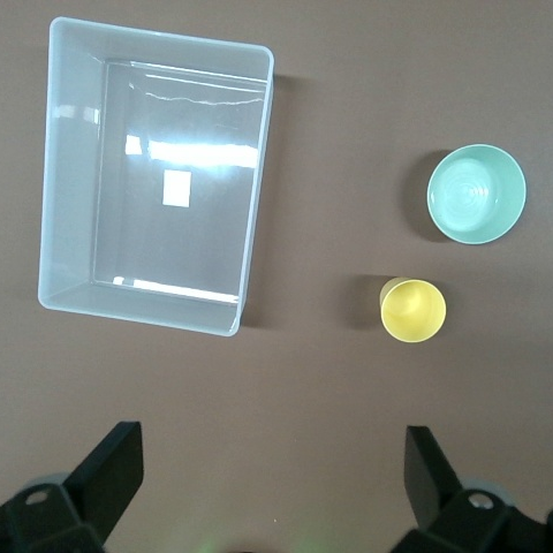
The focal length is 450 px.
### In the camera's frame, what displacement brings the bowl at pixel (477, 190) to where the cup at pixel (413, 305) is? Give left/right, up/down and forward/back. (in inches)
Left by 3 inches, down by 6 inches, forward by 1 inch

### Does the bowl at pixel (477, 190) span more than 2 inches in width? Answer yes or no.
Yes

